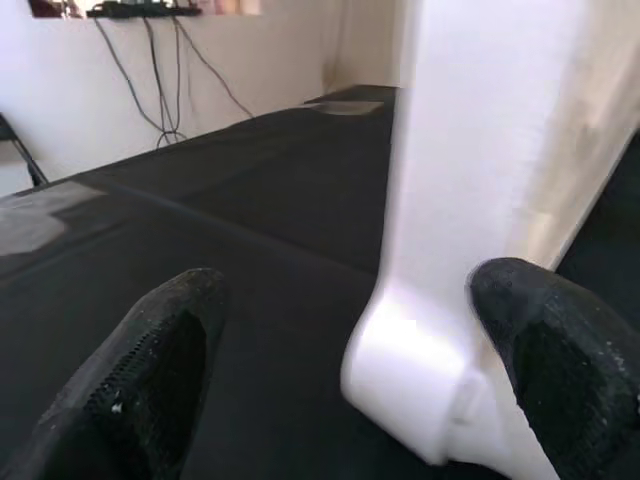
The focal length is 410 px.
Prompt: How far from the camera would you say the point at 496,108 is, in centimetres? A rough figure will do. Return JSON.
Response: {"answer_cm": 11}

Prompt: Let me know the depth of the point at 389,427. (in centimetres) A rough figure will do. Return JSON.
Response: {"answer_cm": 18}

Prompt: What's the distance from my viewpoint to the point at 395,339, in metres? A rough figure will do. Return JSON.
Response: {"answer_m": 0.17}

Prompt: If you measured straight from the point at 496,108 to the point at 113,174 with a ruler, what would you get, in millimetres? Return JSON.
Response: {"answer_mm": 538}

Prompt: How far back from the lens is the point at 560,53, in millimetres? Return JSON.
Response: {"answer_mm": 96}

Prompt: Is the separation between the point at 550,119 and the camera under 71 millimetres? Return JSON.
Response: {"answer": false}

